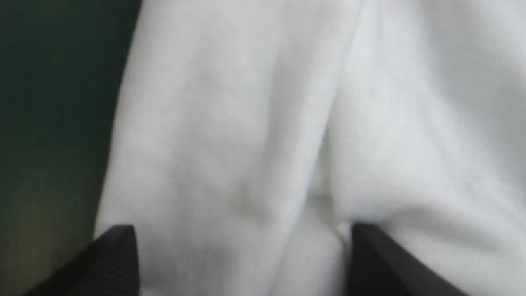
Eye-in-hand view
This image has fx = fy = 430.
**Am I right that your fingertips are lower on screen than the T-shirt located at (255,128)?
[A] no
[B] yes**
B

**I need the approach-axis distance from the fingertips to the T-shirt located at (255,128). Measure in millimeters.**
6 mm

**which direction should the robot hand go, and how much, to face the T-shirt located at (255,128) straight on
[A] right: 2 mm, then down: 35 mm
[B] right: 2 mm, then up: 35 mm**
B

